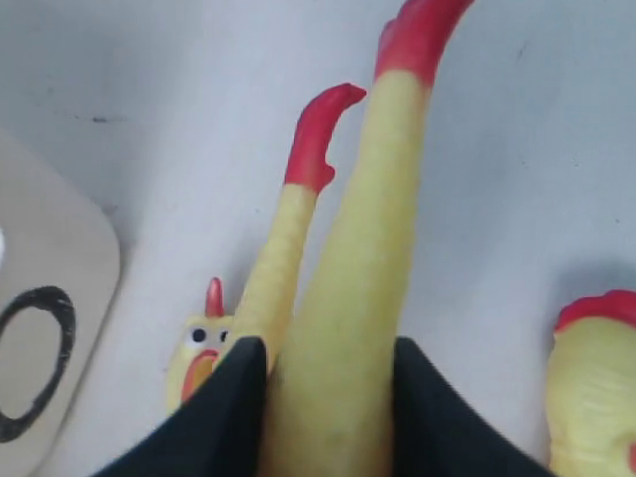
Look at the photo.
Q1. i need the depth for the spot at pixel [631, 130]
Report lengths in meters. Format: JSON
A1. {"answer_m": 0.276}

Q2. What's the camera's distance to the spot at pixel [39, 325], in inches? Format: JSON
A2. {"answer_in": 9.4}

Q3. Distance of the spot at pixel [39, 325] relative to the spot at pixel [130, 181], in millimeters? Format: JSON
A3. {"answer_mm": 104}

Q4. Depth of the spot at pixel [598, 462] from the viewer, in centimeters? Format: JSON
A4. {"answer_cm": 20.4}

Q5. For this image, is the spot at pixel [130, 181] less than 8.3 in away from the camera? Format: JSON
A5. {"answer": false}

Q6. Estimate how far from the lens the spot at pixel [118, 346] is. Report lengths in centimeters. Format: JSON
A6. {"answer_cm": 28.8}

